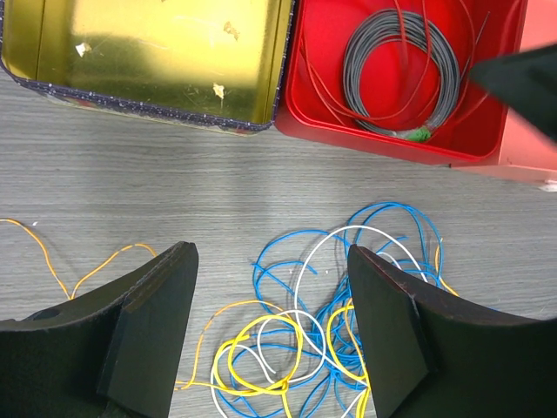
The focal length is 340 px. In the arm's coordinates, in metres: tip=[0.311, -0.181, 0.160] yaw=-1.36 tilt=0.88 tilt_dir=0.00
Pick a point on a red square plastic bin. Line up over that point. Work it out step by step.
Red square plastic bin: at (327, 22)
Going straight down, the gripper lands at: (230, 229)
Error right in the image: about 0.083 m
Error up in the image: about 0.179 m
Image right, in the arm's axes = (cos(yaw), sin(yaw)) = (cos(-1.36), sin(-1.36)) = (0.209, -0.978)
Image up, in the arm's axes = (-sin(yaw), cos(yaw)) = (0.978, 0.209)
Move = error right * image right + error up * image up = 0.083 * (0.209, -0.978) + 0.179 * (0.978, 0.209) = (0.192, -0.044) m
New position = tip + move = (0.311, -0.181) + (0.192, -0.044) = (0.503, -0.225) m
Length of the move = sqrt(0.192^2 + (-0.044)^2) = 0.197 m
Lined up already (within 0.02 m)? 0.197 >= 0.02, so no
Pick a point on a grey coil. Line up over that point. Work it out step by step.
Grey coil: at (379, 30)
Going straight down, the gripper lands at: (230, 229)
Error right in the image: about 0.129 m
Error up in the image: about 0.175 m
Image right, in the arm's axes = (cos(yaw), sin(yaw)) = (cos(-1.36), sin(-1.36)) = (0.209, -0.978)
Image up, in the arm's axes = (-sin(yaw), cos(yaw)) = (0.978, 0.209)
Move = error right * image right + error up * image up = 0.129 * (0.209, -0.978) + 0.175 * (0.978, 0.209) = (0.198, -0.090) m
New position = tip + move = (0.311, -0.181) + (0.198, -0.090) = (0.509, -0.271) m
Length of the move = sqrt(0.198^2 + (-0.090)^2) = 0.217 m
Lined up already (within 0.02 m)? 0.217 >= 0.02, so no
